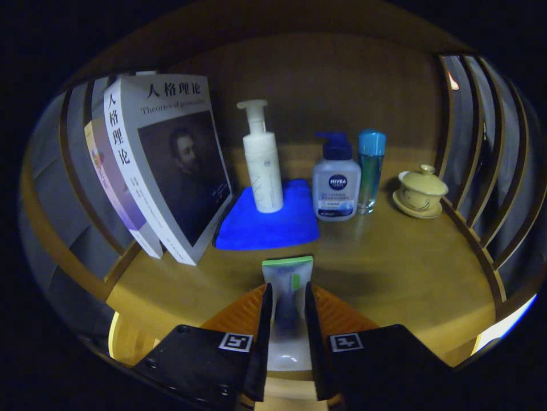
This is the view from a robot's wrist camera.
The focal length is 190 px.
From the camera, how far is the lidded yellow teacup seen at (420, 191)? I'd estimate 20.0 cm.
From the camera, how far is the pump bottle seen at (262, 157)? I'd estimate 22.8 cm.
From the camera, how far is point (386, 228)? I'd estimate 22.6 cm.
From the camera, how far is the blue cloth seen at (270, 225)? I'd estimate 23.7 cm.
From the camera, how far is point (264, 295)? I'd estimate 11.9 cm.
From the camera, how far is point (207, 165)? I'd estimate 25.4 cm.
